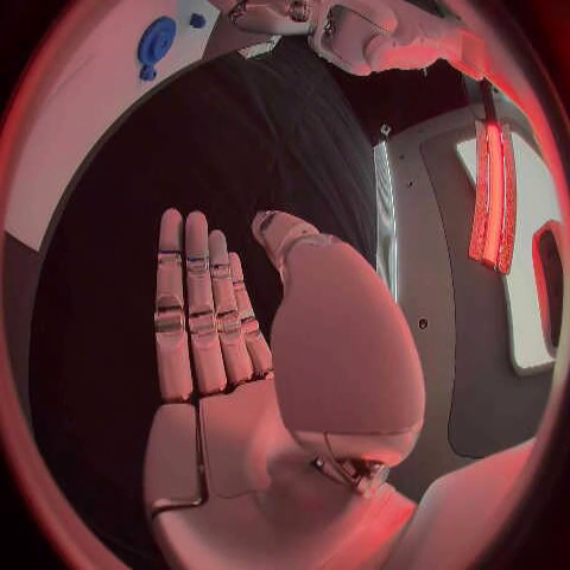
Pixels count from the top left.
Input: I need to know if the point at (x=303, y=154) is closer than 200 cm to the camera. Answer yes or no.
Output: yes
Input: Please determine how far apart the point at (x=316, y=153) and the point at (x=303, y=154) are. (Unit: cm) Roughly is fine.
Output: 15 cm
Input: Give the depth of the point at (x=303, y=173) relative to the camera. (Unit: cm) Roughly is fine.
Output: 81 cm
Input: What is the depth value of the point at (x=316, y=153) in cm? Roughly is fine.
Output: 91 cm
